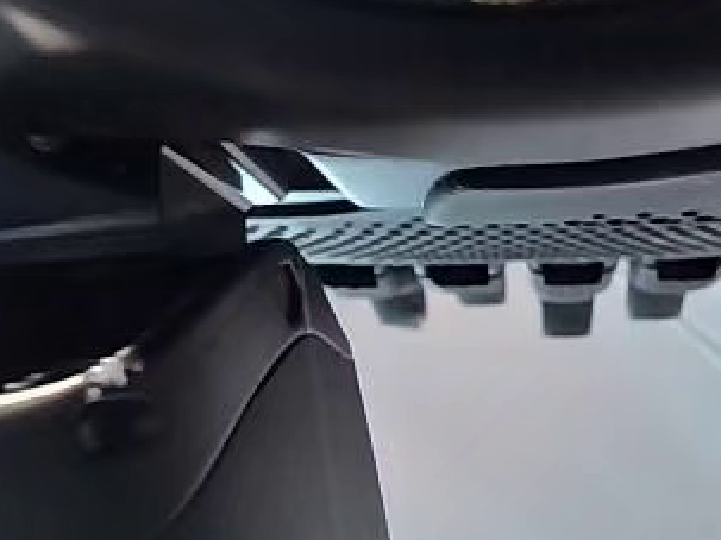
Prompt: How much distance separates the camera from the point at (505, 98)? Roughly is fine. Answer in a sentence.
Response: That's 5 cm.

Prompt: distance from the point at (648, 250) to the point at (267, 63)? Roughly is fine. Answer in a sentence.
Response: The distance is about 6 cm.

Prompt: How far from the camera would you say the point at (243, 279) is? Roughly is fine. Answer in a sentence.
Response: It's 7 cm away.

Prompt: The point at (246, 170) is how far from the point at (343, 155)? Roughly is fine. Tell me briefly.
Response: Best guess: 1 cm.

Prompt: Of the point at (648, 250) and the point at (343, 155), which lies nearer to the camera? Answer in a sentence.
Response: The point at (343, 155) is closest.

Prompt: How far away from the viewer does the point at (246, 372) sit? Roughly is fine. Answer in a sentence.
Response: The depth is 6 cm.

